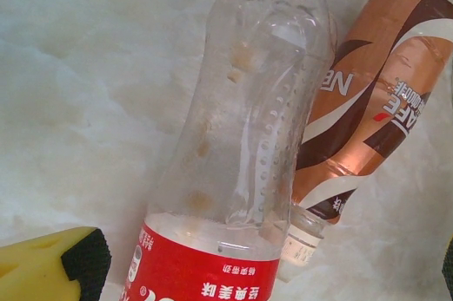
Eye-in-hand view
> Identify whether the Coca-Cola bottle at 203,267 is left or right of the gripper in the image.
left
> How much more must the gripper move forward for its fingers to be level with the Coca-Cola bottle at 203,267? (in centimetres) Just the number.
1.8
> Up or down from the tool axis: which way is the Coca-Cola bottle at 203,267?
down
